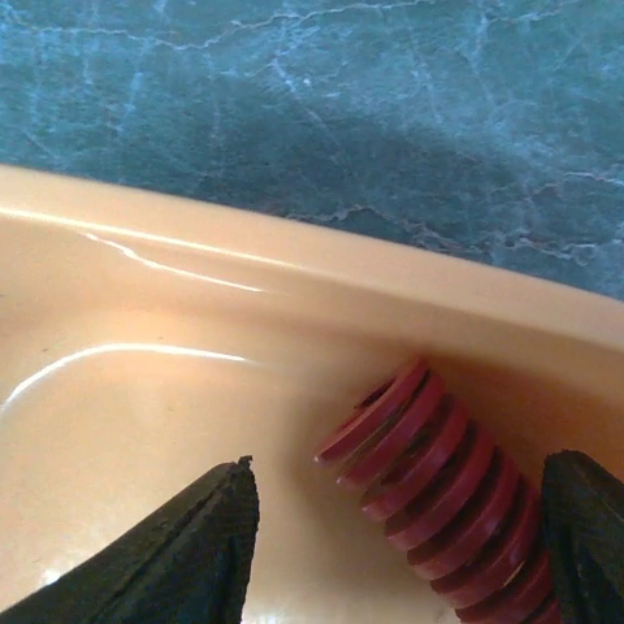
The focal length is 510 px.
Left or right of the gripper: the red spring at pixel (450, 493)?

right

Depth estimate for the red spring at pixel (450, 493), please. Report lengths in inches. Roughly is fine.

3 in

